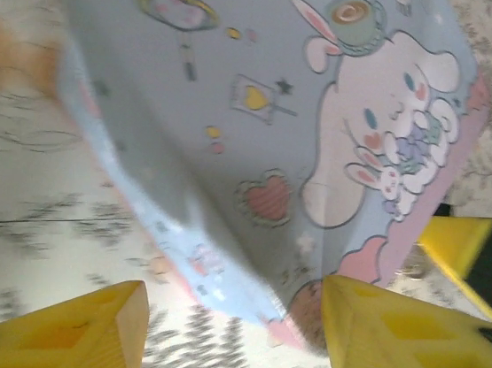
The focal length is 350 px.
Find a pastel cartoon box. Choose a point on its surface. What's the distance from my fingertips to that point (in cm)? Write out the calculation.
Where the fingertips would meet: at (234, 295), depth ≈ 9.4 cm
Pastel cartoon box: at (281, 109), depth ≈ 10.2 cm
Forward = object depth - fingertip depth = 10.2 - 9.4 = 0.8 cm
Right of the fingertips ≈ 1.4 cm
Down from the fingertips ≈ -5.2 cm
Distance = √(forward² + right² + down²) = √(0.8² + 1.4² + (-5.2)²) = 5.4 cm
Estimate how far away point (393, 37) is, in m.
0.138
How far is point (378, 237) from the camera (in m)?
0.113
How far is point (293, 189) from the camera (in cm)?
9.9
